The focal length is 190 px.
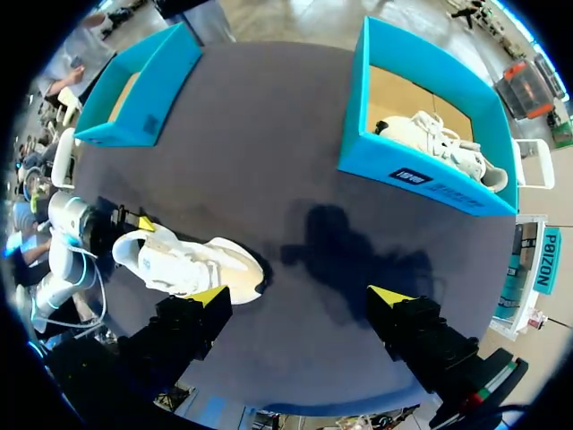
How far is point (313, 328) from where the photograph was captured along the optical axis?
0.313m

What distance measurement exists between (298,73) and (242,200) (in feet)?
0.961

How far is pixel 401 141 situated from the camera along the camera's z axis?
243 mm

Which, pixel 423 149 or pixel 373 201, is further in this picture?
pixel 373 201

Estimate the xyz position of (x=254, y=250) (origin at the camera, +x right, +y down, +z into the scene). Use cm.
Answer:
(-7.6, 5.2, 31.4)

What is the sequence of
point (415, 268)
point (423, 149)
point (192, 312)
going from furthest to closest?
point (415, 268), point (423, 149), point (192, 312)

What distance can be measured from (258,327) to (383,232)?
0.963 ft

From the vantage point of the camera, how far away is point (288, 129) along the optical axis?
31.3 cm

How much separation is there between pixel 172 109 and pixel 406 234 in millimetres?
582

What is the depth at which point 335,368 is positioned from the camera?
312 mm

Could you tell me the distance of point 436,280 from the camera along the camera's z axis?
309mm

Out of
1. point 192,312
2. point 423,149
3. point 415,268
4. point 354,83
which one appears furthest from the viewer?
point 415,268

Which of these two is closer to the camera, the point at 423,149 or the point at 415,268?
the point at 423,149

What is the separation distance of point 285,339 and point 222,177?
0.327 meters

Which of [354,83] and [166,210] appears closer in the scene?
[354,83]

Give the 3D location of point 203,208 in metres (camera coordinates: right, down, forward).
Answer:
(-0.176, -0.022, 0.316)

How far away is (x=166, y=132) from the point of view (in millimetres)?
317

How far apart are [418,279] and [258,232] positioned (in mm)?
323

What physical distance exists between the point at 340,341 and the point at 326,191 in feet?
0.960

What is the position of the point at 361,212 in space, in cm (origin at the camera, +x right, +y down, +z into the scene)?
(10.6, -1.3, 31.2)

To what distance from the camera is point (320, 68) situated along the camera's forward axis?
0.311 meters

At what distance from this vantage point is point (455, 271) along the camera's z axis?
30.8 cm

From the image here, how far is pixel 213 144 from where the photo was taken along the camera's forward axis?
31.5 cm
